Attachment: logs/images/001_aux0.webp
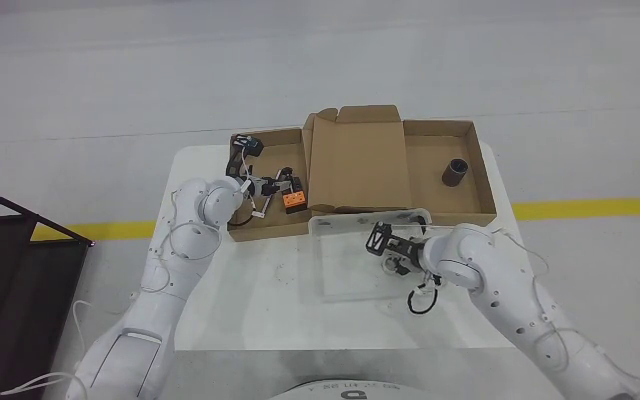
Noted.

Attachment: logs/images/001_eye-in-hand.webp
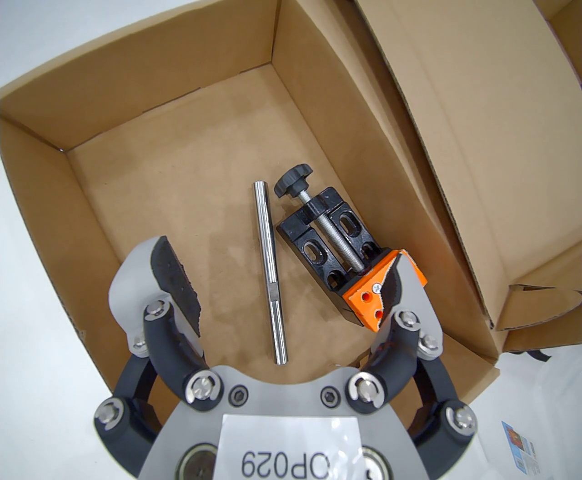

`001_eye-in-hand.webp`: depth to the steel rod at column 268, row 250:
17.9cm
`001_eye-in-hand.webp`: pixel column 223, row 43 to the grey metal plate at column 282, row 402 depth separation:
10.7cm
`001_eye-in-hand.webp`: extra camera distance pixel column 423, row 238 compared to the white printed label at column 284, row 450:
10.8cm
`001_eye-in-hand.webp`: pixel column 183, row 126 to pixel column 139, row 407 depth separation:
11.9cm
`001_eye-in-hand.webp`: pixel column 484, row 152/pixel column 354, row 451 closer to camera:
Pixel column 354, row 451
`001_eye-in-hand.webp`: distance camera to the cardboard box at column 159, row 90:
17.0cm
